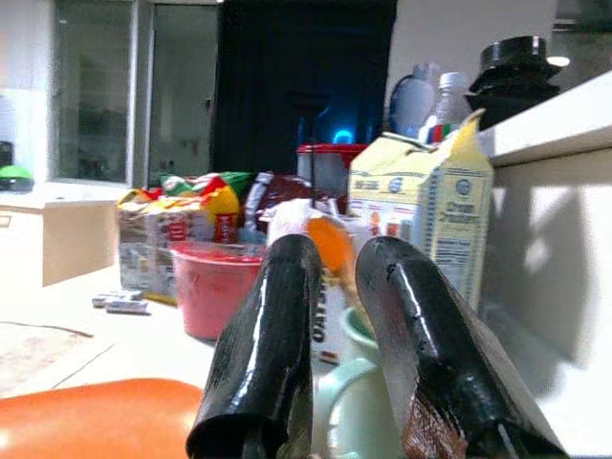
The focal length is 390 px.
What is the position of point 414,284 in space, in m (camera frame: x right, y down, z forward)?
(0.020, 0.011, 0.072)

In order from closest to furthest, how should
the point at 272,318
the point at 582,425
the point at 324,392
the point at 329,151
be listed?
the point at 272,318 < the point at 324,392 < the point at 582,425 < the point at 329,151

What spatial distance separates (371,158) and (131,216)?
12.23 inches

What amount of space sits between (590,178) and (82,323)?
48.1cm

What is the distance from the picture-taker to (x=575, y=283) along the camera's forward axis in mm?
297

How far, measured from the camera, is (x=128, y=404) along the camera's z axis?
23.6 cm

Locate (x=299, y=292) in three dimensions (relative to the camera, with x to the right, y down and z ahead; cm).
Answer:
(-0.1, 1.2, 7.1)

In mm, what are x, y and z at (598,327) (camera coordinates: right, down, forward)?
(202, 71, 265)

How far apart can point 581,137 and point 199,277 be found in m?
0.330

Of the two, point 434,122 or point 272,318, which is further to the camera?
point 434,122

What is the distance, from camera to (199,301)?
14.65 inches

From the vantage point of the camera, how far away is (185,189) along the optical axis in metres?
0.572

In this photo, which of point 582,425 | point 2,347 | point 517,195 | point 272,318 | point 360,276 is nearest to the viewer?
point 272,318

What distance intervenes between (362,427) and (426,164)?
237mm

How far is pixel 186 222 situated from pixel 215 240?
40 millimetres

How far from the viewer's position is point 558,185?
0.340 metres

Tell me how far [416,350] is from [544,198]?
36.7 cm

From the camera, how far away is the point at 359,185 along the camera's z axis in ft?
1.392

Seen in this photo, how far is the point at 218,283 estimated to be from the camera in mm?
363

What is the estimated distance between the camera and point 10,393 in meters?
0.260

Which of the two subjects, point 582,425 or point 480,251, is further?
point 480,251

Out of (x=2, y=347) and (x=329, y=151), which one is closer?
(x=2, y=347)

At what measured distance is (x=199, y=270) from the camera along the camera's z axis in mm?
365
